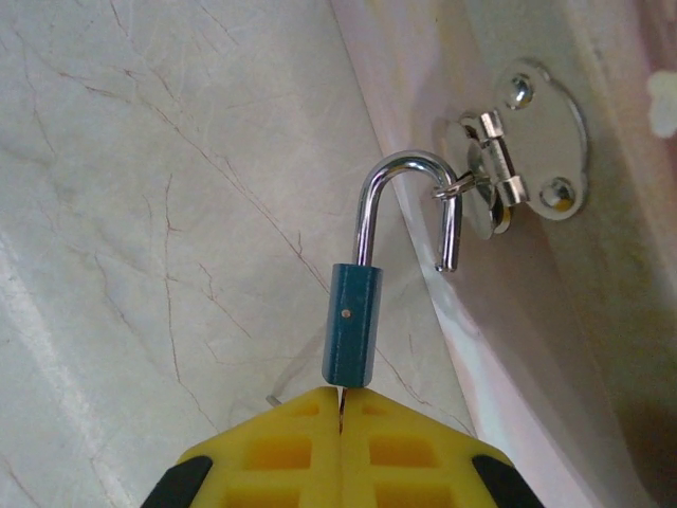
- Can you tell how far the key at (341,395) is from the camera? Use a full sentence.
- From where the picture was taken, the key at (341,395) is about 8.8 cm away.
- distance from camera to the padlock at (351,323)? Use a full sentence.
- The camera is separated from the padlock at (351,323) by 8.4 cm.
- Say the depth of the point at (452,91). Use a full sentence.
- From the viewpoint of this photo, the point at (452,91) is 7.8 cm away.
- How far away does the point at (326,85) sit from the point where this was shot? Use a full sentence.
- The image puts the point at (326,85) at a depth of 13.5 cm.
- Based on this photo, what's the distance between the key at (341,395) and the padlock at (351,323)? Use a full sentence.
- The key at (341,395) and the padlock at (351,323) are 1.6 cm apart.
- Depth reading at the point at (88,70)? Tell me briefly.
- The point at (88,70) is at a depth of 12.5 cm.
- Quick check: how far is the point at (179,82) from the point at (452,91)? Use a full sentence.
- As the crow flies, the point at (179,82) to the point at (452,91) is 9.0 cm.
